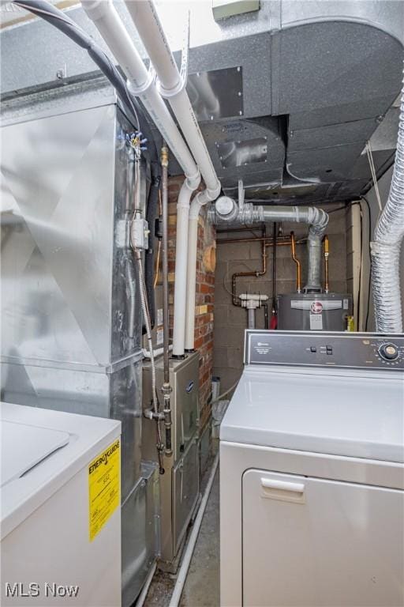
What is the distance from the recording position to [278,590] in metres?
0.79

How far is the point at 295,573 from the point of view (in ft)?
2.51

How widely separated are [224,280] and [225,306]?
0.86 feet

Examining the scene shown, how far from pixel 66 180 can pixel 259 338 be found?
1142mm

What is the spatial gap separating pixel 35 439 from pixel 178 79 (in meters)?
1.20

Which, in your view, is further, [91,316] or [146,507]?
[146,507]

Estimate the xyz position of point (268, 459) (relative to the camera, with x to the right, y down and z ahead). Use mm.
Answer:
(190, 443, 766)

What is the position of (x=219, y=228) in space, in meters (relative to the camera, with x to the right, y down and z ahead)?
(0.18, -0.76, 2.75)

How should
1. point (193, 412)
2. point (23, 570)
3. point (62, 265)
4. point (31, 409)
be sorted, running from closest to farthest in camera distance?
point (23, 570) → point (31, 409) → point (62, 265) → point (193, 412)

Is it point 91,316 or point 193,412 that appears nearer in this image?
point 91,316

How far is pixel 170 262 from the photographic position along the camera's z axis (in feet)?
5.88

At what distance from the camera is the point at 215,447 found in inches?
93.9

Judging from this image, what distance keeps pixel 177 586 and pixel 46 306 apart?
57.8 inches

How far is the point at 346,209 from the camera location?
2508mm

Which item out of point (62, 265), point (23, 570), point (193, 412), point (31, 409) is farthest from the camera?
point (193, 412)

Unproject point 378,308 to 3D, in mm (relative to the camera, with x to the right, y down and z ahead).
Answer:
(1011, 29, 1543)

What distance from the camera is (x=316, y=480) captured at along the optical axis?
730mm

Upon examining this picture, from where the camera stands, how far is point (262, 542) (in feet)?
2.58

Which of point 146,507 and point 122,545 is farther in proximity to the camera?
point 146,507

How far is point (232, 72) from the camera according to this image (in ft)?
3.51

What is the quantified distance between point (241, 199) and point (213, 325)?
123cm

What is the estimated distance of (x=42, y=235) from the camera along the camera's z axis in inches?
45.4

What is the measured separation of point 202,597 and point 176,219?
2018 millimetres
